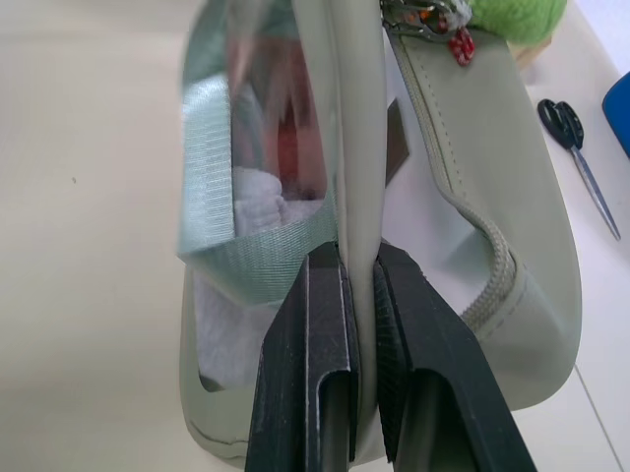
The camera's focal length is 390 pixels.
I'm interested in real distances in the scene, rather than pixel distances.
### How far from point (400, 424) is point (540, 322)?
approx. 5.2 cm

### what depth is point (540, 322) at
approx. 9.3 cm

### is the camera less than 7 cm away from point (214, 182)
no

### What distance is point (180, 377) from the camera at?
approx. 18.4 cm

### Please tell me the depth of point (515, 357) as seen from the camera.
approx. 9.3 cm

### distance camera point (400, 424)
approx. 6.3 cm

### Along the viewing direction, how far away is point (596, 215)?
approx. 39.8 cm

